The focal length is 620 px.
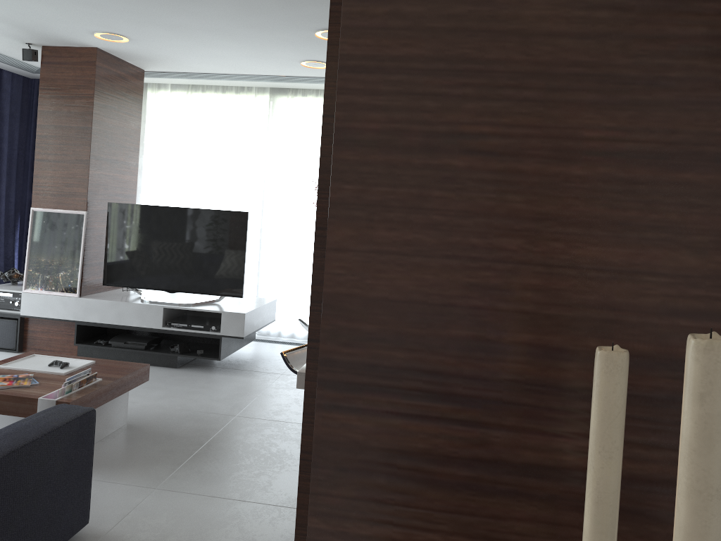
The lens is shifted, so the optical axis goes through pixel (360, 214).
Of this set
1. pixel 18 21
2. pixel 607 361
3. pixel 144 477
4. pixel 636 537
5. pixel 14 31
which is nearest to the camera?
pixel 607 361

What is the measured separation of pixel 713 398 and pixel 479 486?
0.32 m

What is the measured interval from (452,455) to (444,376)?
0.06 meters

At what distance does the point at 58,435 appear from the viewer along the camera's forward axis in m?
2.25

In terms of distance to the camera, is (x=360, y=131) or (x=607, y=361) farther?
(x=360, y=131)

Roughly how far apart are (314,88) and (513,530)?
19.6 ft

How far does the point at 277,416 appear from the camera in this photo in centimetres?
400

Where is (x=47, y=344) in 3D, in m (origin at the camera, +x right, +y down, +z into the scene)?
(-2.59, 1.07, 5.14)

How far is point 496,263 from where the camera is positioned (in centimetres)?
48

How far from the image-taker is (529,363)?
473mm

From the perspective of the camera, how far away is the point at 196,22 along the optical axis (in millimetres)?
4210

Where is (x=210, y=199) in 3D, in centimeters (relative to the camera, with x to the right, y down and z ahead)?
(-157, -17, 651)

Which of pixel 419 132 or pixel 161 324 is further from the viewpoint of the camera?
pixel 161 324

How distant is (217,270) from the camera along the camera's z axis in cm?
508

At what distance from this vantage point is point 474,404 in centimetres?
48

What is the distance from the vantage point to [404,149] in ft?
1.60

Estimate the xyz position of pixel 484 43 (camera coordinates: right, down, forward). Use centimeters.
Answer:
(10, -13, 48)

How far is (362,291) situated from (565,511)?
0.22m

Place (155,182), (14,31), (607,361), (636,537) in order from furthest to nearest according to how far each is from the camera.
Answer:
(155,182)
(14,31)
(636,537)
(607,361)

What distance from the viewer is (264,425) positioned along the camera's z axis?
3.83 meters

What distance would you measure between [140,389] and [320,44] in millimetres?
2778

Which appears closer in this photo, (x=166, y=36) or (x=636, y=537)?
(x=636, y=537)

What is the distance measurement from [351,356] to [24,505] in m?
2.13
